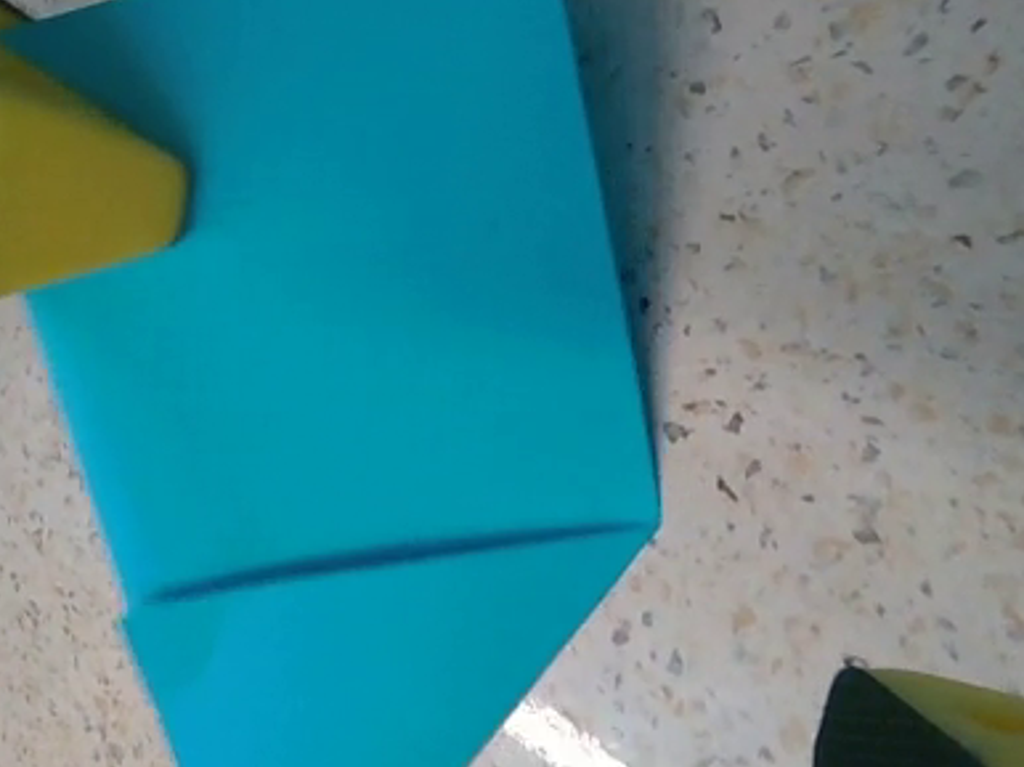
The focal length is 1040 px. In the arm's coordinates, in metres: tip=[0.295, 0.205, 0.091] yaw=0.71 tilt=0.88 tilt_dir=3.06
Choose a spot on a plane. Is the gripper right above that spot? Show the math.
Plane: at (367, 301)
Where the gripper would land: (744, 616)
Gap right in the image ≈ -0.045 m
Gap up in the image ≈ 0.049 m
Image right, in the arm's axes = (cos(yaw), sin(yaw)) = (cos(0.71), sin(0.71)) = (0.758, 0.652)
Image up, in the arm's axes = (-sin(yaw), cos(yaw)) = (-0.652, 0.758)
Move = gap right × image right + gap up × image up = -0.045 × (0.758, 0.652) + 0.049 × (-0.652, 0.758) = (-0.066, 0.008) m
New position = tip + move = (0.295, 0.205) + (-0.066, 0.008) = (0.229, 0.213) m
Distance to move = √((-0.066)² + 0.008²) = 0.066 m
Lined up (within 0.02 m)? 0.066 ≥ 0.02, so no
